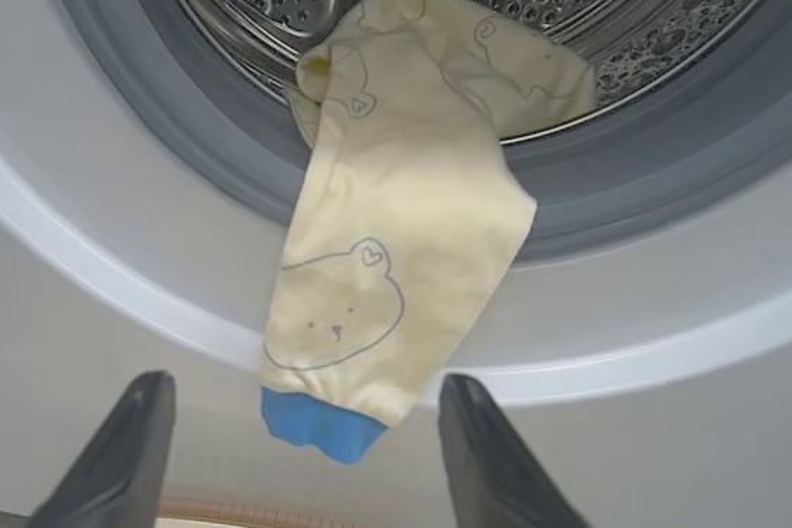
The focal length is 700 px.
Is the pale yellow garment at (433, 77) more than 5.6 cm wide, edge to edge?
yes

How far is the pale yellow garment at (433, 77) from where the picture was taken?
~35.1 cm

